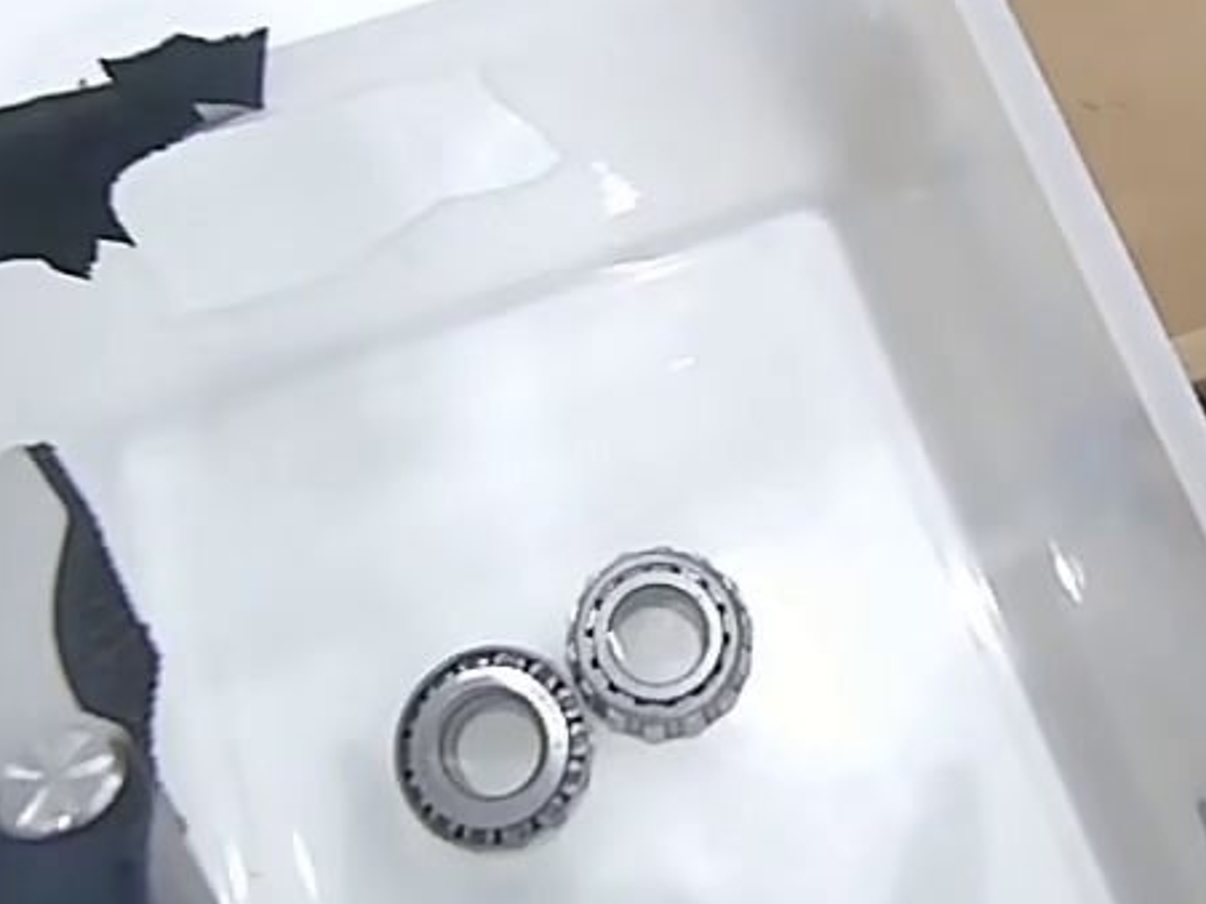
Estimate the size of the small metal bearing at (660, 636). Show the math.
Actual span ~ 3.7 cm
Edges: (660, 550), (660, 740)
Span in pixels = 740 - 550 = 190 px
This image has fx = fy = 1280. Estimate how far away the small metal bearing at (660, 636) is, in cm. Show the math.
Distance = focal length * actual span / span in pixels = 1280 * 3.7 / 190 = 24.9 cm
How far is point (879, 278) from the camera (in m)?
0.285
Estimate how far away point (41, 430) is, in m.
0.263
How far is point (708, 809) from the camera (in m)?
0.254
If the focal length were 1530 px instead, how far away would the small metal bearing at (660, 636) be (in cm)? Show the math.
Distance = focal length * actual span / span in pixels = 1530 * 3.7 / 190 = 29.8 cm
